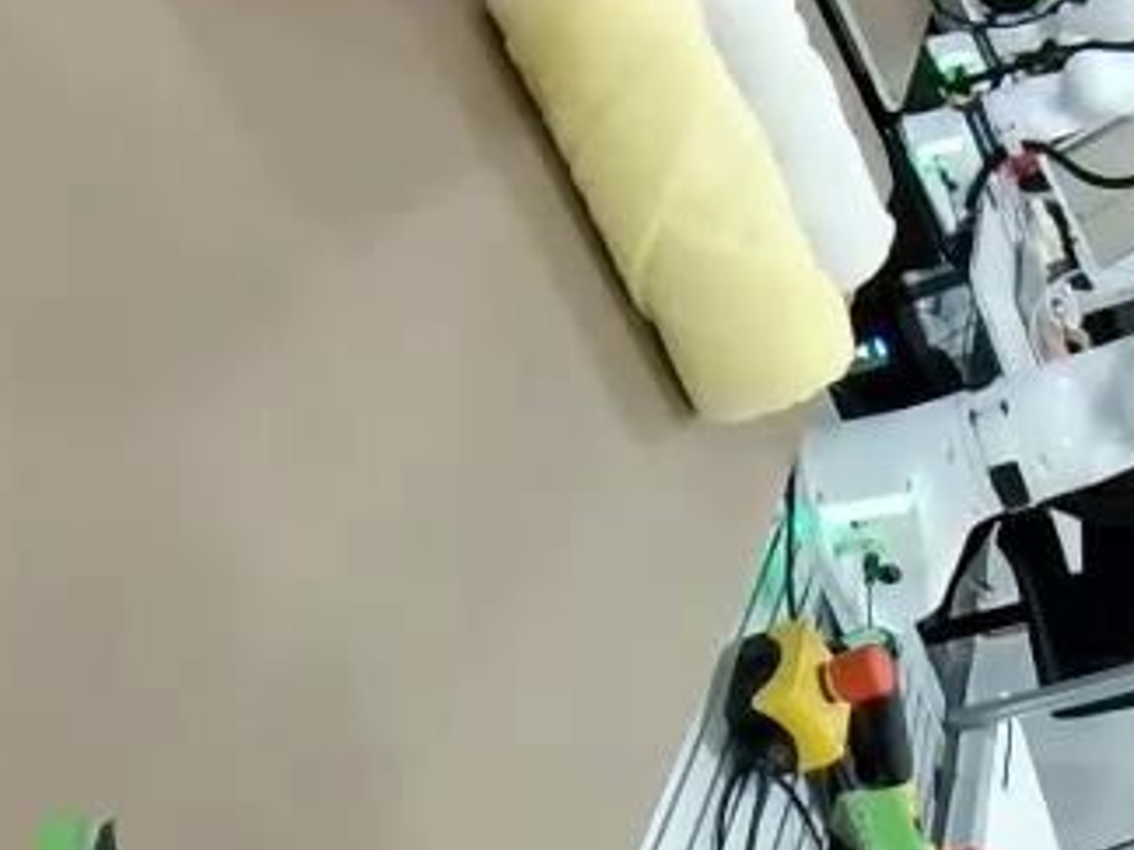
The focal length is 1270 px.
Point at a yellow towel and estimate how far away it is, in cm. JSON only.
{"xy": [677, 152], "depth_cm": 49.0}
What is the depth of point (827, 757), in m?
0.826
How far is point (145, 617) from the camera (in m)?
0.277
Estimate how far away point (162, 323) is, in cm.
30.8
